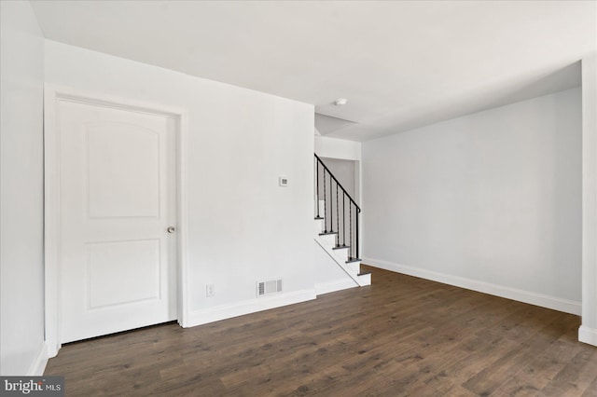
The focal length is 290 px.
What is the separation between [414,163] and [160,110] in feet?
13.4

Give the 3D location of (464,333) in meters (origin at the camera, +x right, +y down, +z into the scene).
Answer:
(1.58, 1.29, 2.78)

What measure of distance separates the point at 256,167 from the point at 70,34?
1918 millimetres

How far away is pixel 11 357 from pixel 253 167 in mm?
2377

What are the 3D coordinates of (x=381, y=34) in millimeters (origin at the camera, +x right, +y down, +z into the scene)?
(637, -1270, 2240)

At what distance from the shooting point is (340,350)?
2428mm

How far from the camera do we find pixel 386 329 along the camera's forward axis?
286 centimetres

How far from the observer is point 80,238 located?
8.32ft

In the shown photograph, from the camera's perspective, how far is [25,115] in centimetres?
187

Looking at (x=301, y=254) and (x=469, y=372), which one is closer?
(x=469, y=372)

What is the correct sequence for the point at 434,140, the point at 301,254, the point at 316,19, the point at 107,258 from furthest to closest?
1. the point at 434,140
2. the point at 301,254
3. the point at 107,258
4. the point at 316,19

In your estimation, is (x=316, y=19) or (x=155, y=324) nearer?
(x=316, y=19)

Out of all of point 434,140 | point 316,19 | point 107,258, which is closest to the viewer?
point 316,19

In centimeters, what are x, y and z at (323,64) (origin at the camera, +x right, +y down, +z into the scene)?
(23, -127, 275)

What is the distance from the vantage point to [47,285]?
2.30 metres

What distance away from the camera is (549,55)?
101 inches

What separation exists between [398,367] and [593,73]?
121 inches

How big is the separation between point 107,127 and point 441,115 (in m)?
4.25

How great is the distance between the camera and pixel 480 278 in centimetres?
417

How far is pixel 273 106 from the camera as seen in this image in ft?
11.5

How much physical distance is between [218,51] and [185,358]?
8.36 ft

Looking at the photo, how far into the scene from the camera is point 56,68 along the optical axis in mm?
2367

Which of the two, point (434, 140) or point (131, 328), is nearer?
point (131, 328)
